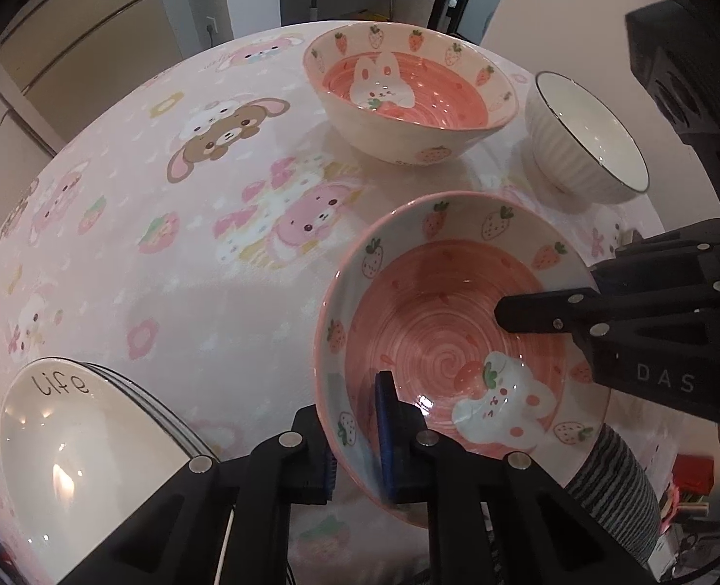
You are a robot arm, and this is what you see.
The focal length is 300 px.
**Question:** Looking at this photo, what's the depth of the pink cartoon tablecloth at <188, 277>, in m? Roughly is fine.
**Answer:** around 0.15 m

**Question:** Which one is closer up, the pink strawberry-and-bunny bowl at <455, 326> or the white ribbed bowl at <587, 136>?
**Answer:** the pink strawberry-and-bunny bowl

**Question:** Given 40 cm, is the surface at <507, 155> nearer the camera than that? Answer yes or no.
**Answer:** yes

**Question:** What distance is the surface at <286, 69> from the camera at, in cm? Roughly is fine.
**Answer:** around 20 cm

